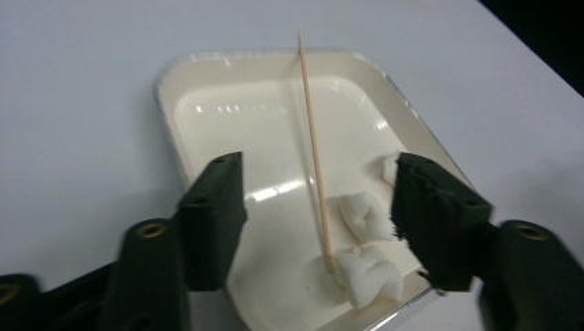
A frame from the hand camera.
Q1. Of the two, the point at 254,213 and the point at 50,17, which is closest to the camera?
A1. the point at 254,213

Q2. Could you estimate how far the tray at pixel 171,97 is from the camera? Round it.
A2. 15 centimeters

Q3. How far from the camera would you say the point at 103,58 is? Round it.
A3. 16 centimeters

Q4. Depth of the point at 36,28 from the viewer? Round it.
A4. 16 centimeters

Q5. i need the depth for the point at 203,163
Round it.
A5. 14 centimeters

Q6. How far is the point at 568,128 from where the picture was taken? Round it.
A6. 30 centimeters

